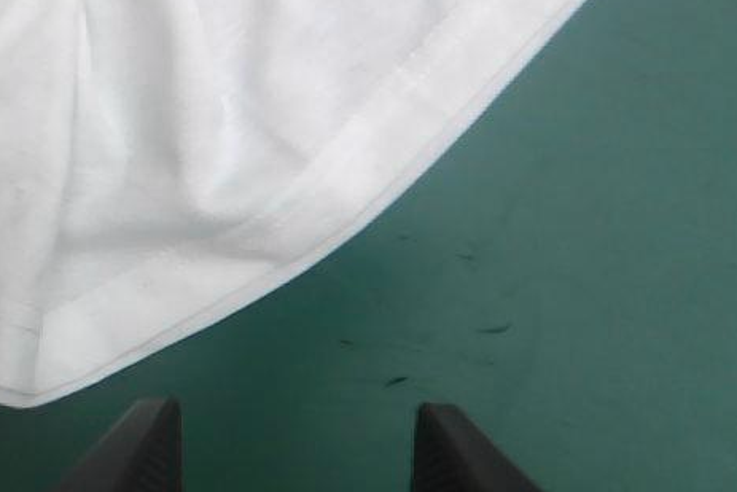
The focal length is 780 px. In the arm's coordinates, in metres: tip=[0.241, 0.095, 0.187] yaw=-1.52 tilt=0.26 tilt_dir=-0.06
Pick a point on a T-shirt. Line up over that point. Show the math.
T-shirt: at (179, 179)
Where the gripper would land: (281, 325)
Gap right in the picture ≈ -0.030 m
Gap up in the picture ≈ 0.043 m
Picture right, in the arm's axes = (cos(yaw), sin(yaw)) = (cos(-1.52), sin(-1.52)) = (0.051, -0.999)
Picture up, in the arm's axes = (-sin(yaw), cos(yaw)) = (0.999, 0.051)
Move = gap right · picture right + gap up · picture up = -0.030 · (0.051, -0.999) + 0.043 · (0.999, 0.051) = (0.041, 0.032) m
Goal = tip + move = (0.241, 0.095) + (0.041, 0.032) = (0.282, 0.127) m
Length of the move = √(0.041² + 0.032²) = 0.052 m
Lined up before moving (within 0.02 m)? 0.052 ≥ 0.02, so no
